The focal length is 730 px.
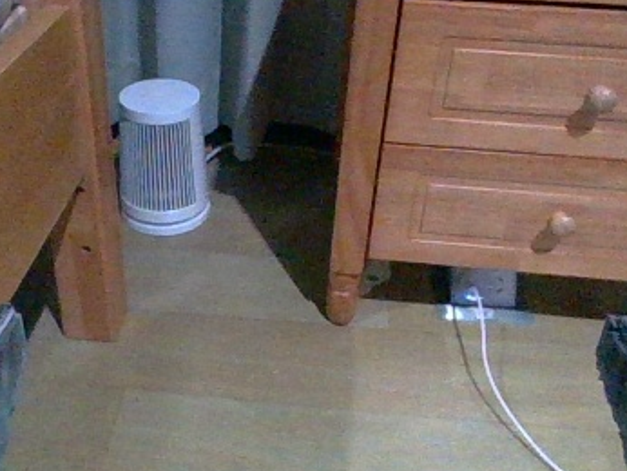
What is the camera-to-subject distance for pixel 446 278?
94.9cm

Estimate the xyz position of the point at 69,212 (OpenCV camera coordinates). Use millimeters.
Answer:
(-243, -22, 701)

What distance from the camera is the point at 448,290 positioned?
92.8 centimetres

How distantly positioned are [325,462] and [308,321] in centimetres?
19.2

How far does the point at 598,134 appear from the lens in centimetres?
70.2

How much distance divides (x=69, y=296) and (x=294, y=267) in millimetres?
298

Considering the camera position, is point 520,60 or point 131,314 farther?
point 131,314

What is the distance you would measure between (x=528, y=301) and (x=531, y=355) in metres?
0.09

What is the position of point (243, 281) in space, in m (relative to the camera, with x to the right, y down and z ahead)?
(-0.090, 0.058, 0.920)

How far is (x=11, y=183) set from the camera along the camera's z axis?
1.605 feet

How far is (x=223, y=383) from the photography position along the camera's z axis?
0.79 meters

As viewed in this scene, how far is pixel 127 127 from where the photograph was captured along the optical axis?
0.86 m

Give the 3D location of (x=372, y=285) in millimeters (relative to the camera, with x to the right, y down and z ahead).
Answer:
(72, 62, 931)

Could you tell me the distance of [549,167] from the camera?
2.382 feet

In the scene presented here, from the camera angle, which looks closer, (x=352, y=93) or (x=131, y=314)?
(x=352, y=93)

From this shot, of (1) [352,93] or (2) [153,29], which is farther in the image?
(2) [153,29]

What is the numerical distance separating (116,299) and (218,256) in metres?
0.19

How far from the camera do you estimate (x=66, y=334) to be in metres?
0.81

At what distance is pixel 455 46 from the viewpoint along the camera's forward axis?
65.9 centimetres

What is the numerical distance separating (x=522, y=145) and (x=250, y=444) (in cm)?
39.6

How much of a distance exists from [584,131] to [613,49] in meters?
0.08
